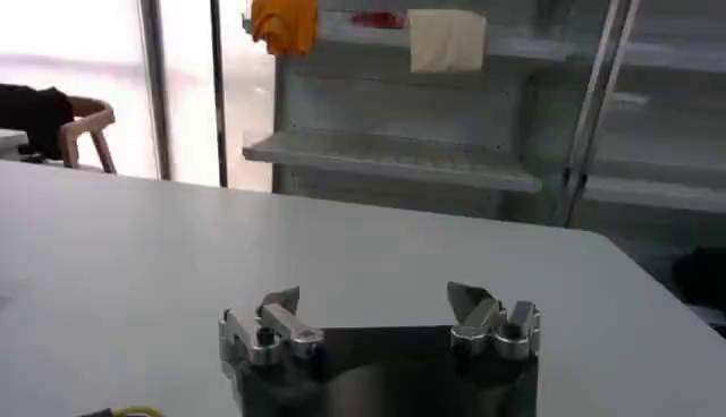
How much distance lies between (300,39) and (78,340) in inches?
36.89

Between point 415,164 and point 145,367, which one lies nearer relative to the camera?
point 145,367

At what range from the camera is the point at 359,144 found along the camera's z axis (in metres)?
1.302

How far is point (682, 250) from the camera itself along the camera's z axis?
4.632 ft

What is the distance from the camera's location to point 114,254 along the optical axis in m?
0.397

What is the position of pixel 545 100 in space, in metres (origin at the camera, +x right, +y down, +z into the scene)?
(0.619, -0.403, 1.301)

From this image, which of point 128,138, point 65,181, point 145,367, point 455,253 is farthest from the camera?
point 128,138

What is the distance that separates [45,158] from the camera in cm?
164.6

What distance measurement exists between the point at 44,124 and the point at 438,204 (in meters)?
1.721

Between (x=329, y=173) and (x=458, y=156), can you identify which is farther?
(x=329, y=173)

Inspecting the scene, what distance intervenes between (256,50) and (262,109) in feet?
0.814

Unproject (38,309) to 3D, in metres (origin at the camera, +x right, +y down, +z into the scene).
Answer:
(-0.271, 0.077, 0.306)

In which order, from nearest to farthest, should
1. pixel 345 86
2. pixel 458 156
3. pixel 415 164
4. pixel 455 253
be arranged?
pixel 455 253
pixel 415 164
pixel 458 156
pixel 345 86

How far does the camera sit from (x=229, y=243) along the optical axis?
1.455ft

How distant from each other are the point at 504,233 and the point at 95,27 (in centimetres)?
209.3

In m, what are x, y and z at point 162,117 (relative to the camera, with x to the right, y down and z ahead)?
(-0.997, -0.480, 1.817)

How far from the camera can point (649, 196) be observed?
3.505 ft

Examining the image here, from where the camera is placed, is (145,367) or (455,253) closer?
(145,367)

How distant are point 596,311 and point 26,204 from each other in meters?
0.703

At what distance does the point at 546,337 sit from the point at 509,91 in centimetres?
122.0

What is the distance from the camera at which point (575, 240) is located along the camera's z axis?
53.5 centimetres

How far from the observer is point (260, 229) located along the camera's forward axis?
1.589ft

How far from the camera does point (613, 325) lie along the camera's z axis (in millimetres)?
349
